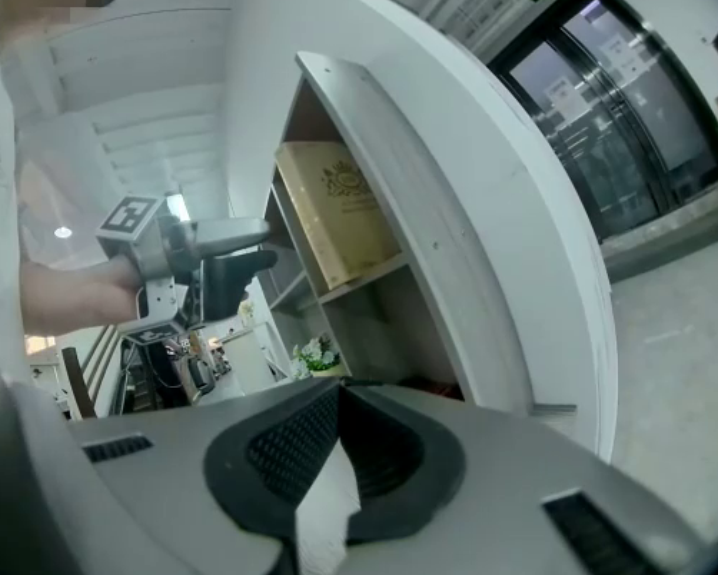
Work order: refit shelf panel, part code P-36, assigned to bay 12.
Can you tell how far the spot at column 318, row 354 is from the camera? Use millimeters. No need to be exact. About 618mm.
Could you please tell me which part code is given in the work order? The part code given in the work order is P-36.
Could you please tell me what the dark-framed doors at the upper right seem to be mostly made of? Glass, with dark frames
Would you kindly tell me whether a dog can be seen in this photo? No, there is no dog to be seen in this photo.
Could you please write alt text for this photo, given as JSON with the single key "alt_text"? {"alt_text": "Wide-angle view past a gripper's dark jaws toward a shelf holding a gold-coloured box-like item, with an arm and another gripping device at the left."}
